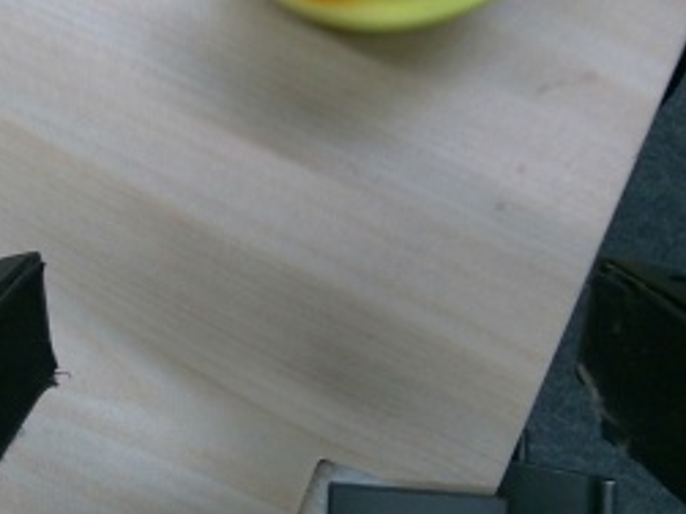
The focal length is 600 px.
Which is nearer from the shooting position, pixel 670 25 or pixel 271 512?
pixel 271 512

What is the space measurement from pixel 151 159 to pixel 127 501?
0.087 m

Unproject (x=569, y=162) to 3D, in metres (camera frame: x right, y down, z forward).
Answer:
(0.059, -0.025, 0.165)

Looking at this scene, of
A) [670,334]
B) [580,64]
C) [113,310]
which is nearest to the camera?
[670,334]

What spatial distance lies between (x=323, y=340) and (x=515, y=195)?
0.206 feet

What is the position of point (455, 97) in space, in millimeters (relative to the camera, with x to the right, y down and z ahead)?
(29, -43, 163)

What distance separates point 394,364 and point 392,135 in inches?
2.35

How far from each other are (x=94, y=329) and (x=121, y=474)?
3.7cm

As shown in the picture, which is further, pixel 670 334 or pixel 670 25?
pixel 670 25

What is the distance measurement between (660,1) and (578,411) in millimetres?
783

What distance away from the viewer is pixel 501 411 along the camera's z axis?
15.8 centimetres

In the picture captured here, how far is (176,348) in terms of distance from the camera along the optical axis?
0.486 feet

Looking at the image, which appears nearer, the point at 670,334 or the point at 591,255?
the point at 670,334

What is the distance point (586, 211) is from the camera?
16.5 cm

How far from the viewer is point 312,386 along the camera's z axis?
0.152 metres

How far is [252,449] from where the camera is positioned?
0.149m

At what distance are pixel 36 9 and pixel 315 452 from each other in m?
0.139

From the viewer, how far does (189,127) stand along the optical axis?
0.153 meters

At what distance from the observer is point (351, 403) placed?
0.502 ft

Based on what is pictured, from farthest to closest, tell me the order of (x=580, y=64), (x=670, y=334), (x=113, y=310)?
(x=580, y=64), (x=113, y=310), (x=670, y=334)

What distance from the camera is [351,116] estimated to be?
0.159m

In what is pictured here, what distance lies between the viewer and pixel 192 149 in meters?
0.153

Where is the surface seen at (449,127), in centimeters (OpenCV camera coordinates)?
(2.8, -3.5, 16.2)
